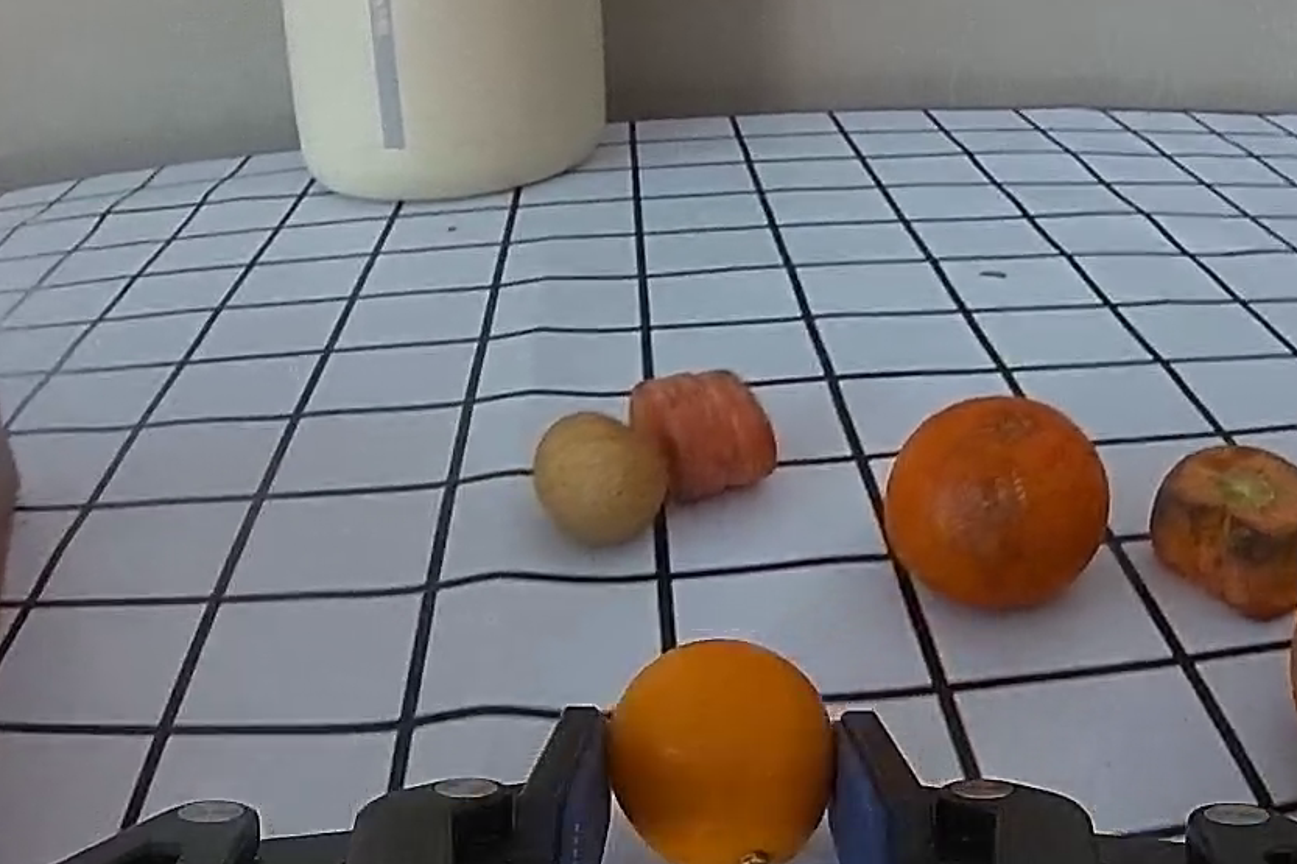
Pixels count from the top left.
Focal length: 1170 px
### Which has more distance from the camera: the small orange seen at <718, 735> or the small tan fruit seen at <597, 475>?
The small tan fruit.

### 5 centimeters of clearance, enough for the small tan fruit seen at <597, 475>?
Yep.

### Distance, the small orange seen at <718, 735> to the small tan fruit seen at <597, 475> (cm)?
10.2 centimeters.

